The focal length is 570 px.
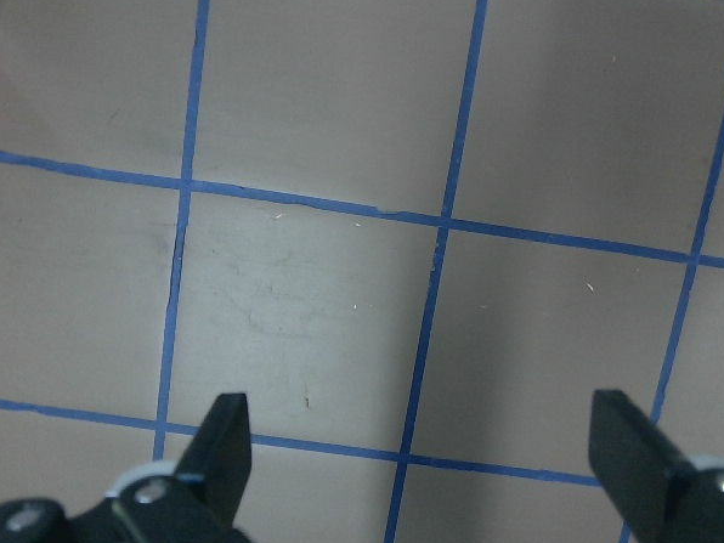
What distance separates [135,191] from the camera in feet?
1.719

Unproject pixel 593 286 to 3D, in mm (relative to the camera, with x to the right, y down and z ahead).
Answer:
(220, 14, 535)

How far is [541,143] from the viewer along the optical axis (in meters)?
0.513

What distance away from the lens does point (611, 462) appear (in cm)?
13.0

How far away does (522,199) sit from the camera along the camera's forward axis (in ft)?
1.712

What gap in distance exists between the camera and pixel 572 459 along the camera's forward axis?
566 mm

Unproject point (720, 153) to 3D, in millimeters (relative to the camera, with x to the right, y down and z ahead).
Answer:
(332, -109, 513)

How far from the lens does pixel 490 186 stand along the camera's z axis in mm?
520

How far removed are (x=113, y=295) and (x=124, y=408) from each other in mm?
112

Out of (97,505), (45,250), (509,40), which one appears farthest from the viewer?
(45,250)

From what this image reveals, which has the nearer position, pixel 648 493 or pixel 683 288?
pixel 648 493

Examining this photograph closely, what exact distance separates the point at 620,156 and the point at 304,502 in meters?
0.453

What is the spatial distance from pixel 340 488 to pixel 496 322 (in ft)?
0.748

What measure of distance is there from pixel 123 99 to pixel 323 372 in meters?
0.310

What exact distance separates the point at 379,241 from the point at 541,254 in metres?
0.153

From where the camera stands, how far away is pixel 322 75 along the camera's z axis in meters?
0.505

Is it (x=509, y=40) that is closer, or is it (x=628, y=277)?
(x=509, y=40)

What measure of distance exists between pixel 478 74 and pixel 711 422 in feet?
1.353

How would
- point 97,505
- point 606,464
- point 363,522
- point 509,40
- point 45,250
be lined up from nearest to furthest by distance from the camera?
point 97,505 → point 606,464 → point 509,40 → point 45,250 → point 363,522

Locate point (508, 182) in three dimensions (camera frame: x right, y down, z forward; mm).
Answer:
(135, -82, 519)

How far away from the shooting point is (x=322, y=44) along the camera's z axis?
0.500 m

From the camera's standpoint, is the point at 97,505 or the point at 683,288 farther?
the point at 683,288

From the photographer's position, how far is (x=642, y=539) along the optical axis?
116 millimetres
